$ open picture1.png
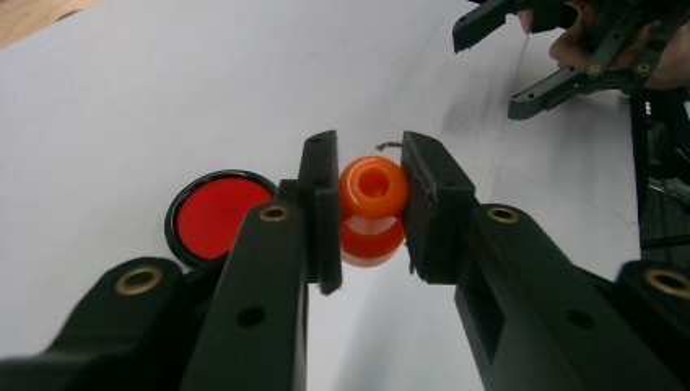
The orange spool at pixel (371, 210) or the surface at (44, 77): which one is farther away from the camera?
surface at (44, 77)
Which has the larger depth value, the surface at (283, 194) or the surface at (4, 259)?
surface at (4, 259)
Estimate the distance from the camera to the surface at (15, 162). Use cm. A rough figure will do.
22
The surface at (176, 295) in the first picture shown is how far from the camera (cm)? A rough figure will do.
6
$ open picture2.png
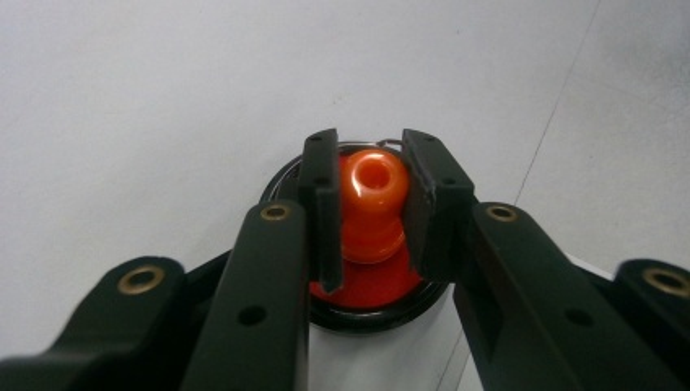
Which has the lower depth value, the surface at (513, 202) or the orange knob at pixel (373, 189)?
orange knob at pixel (373, 189)
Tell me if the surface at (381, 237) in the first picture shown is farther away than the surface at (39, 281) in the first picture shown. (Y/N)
N
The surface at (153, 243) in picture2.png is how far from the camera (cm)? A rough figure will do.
12
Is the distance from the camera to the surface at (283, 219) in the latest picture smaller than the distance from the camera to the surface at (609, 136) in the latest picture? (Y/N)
Y
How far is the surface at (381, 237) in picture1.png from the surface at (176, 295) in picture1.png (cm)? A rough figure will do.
6
